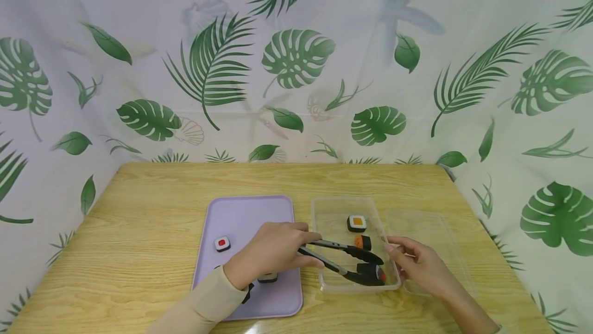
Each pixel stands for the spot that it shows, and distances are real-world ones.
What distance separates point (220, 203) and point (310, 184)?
0.25 metres

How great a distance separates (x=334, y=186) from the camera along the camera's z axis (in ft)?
2.25

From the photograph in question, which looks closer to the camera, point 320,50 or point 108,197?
point 320,50

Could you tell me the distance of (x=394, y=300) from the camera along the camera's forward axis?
477mm

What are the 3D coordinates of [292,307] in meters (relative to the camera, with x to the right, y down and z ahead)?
(0.008, 0.299, 0.459)

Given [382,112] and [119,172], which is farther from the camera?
[119,172]

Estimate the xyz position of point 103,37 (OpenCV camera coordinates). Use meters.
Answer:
(-0.347, -0.269, 0.449)

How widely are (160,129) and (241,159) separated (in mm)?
239

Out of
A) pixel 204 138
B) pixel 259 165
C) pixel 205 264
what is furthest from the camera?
pixel 259 165

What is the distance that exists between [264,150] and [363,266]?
0.42m

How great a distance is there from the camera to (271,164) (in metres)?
0.75

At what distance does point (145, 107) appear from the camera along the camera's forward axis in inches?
23.01

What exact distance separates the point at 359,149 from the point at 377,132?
81mm

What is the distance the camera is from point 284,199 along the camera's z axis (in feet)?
2.09

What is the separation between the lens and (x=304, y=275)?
1.666 feet

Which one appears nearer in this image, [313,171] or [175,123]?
[175,123]

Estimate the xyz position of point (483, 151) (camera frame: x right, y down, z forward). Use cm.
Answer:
(48.5, -4.1, 59.7)

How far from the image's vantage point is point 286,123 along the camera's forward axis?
62.7 cm

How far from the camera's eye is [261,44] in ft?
1.55

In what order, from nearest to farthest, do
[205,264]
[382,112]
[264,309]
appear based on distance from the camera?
1. [264,309]
2. [205,264]
3. [382,112]

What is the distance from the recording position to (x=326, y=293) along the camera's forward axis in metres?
0.48

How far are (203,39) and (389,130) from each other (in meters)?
0.50

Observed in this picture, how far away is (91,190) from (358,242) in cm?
67.1
